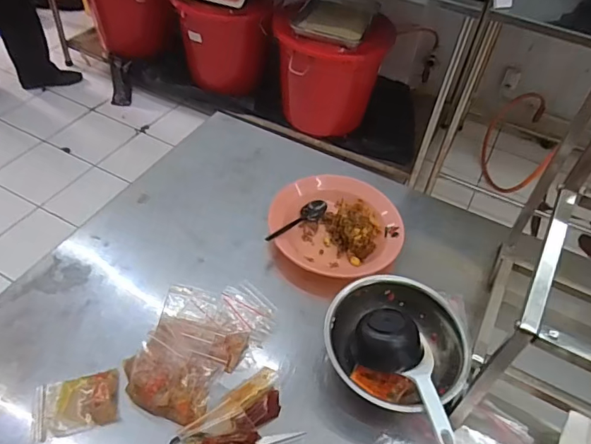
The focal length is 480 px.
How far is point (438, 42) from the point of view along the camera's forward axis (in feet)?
8.08

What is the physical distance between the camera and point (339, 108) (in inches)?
79.81

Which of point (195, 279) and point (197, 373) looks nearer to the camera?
point (197, 373)

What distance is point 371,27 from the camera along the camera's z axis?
6.081ft

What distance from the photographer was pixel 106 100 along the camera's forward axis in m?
2.39

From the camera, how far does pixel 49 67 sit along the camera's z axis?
2.37 meters

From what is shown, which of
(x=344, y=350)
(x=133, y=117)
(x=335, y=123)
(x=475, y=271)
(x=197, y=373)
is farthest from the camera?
(x=133, y=117)

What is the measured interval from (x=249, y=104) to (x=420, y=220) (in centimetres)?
156.3

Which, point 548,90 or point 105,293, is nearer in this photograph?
point 105,293

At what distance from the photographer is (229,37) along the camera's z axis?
215.2 centimetres

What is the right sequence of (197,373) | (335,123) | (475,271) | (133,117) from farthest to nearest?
(133,117), (335,123), (475,271), (197,373)

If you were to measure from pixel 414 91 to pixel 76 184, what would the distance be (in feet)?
5.83

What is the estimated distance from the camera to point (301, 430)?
0.57 meters

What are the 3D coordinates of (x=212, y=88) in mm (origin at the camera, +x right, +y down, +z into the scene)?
(-401, -645, 2335)

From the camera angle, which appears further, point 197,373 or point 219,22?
point 219,22

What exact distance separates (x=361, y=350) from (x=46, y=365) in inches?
15.67

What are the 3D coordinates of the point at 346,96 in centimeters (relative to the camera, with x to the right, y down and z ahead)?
(21.0, -51.7, 198.8)

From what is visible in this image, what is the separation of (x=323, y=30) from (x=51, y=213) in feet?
4.15

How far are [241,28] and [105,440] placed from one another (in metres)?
1.93

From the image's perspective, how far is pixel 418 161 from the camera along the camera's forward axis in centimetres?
203.0

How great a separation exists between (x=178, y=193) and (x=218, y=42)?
1545 millimetres

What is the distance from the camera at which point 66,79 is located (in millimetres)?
2428

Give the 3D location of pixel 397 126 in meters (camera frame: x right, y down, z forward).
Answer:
(0.448, -0.418, 2.120)
